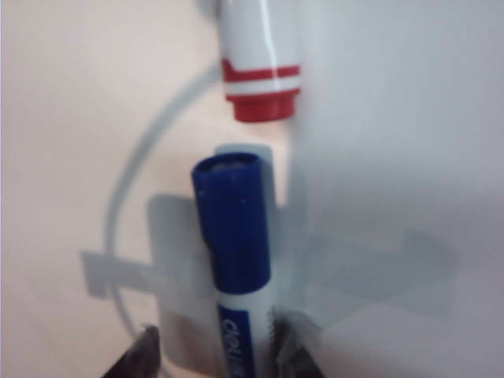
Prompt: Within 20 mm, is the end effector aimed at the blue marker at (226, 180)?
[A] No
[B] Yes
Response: A

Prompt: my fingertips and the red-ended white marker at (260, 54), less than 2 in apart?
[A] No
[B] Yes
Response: A

